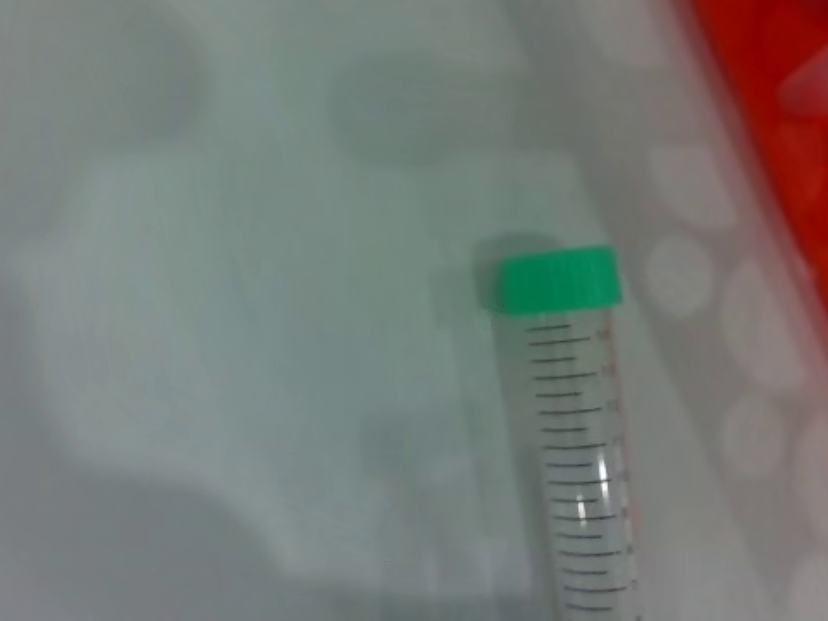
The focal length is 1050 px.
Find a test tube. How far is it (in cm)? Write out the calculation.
Location: (560, 295)
Edge pixels: (520, 460), (623, 453)
Apparent size = sqrt((623 - 520)^2 + (460 - 453)^2) = 103 px
Actual size ≈ 1.8 cm
Distance = focal length * actual size / apparent size = 1050 * 1.8 / 103 = 18.3 cm
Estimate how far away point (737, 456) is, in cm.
21.1
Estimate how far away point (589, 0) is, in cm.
20.6
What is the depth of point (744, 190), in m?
0.217
